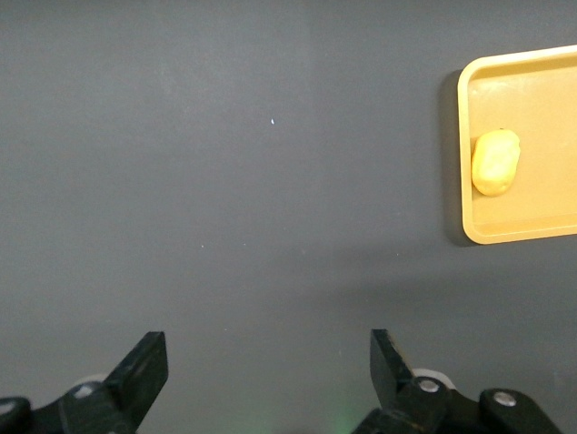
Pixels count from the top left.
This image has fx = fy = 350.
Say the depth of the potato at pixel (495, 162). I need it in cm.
Approximately 48.1 centimeters.
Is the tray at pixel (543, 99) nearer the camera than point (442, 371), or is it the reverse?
The tray at pixel (543, 99).
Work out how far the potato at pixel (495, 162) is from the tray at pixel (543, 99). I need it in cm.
Approximately 13.4 centimeters.
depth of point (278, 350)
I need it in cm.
Approximately 59.0 centimeters.
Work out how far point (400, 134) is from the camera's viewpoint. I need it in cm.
Approximately 52.5 centimeters.
